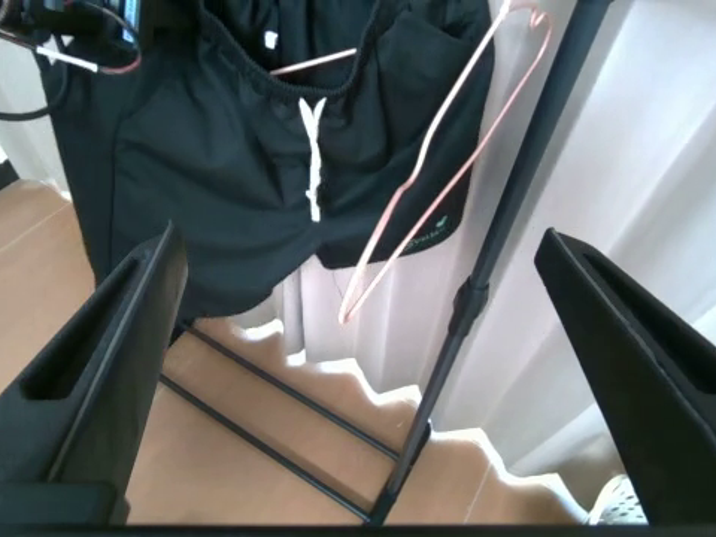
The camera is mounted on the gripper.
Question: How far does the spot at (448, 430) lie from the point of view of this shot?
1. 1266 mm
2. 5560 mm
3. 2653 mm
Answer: 1

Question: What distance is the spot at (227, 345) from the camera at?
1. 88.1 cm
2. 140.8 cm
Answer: 2

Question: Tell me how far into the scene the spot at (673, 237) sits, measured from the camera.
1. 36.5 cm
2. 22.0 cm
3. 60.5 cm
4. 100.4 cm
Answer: 3

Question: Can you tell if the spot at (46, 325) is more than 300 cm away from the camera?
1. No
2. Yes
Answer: 1

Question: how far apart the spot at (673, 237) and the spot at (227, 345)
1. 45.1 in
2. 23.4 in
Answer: 1

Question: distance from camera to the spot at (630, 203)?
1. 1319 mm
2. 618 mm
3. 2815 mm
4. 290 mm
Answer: 2

